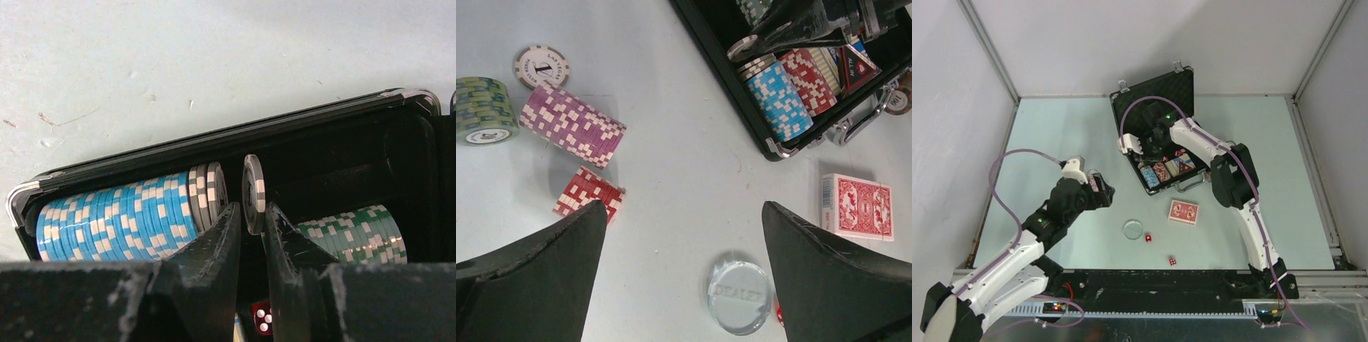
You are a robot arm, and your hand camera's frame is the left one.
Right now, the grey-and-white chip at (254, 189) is 2.1 cm from the gripper tips.
